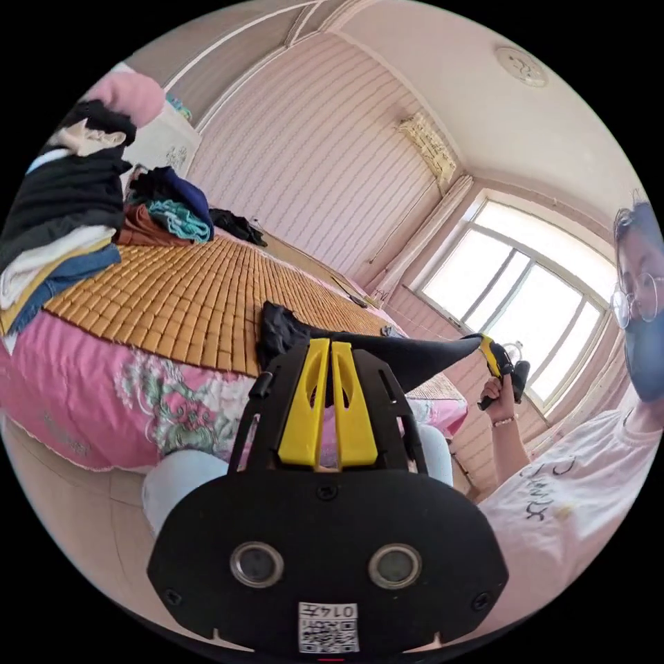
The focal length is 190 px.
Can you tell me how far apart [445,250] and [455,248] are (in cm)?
14.6

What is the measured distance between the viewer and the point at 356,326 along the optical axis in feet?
3.00

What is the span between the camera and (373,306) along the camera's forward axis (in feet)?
5.87

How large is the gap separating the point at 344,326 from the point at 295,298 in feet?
0.77

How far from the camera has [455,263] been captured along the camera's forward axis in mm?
2090

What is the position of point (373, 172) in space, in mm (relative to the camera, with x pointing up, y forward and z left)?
(1827, 1660, -425)

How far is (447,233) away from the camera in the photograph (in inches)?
80.62

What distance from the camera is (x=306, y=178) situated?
152.7cm

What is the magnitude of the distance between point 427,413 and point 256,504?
2.403ft

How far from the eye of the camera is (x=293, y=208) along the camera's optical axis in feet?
5.54

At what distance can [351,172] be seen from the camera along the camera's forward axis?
1603mm

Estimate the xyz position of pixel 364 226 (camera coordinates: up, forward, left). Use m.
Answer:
(1.318, 2.057, -0.348)

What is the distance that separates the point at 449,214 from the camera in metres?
2.04

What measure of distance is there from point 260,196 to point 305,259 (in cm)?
80.9

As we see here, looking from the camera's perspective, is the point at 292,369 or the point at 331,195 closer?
the point at 292,369

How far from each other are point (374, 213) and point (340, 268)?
2.598 feet

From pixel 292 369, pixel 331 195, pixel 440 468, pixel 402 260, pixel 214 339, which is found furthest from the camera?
pixel 402 260

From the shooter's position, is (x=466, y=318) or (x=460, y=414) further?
(x=466, y=318)

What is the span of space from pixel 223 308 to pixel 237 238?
0.79 meters

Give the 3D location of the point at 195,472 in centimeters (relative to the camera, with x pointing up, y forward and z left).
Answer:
(-16.2, 16.8, 16.9)

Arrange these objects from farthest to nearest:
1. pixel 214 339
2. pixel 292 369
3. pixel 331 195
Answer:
pixel 331 195 > pixel 214 339 > pixel 292 369

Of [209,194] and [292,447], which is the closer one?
[292,447]

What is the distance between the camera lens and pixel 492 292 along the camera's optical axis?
66.56 inches
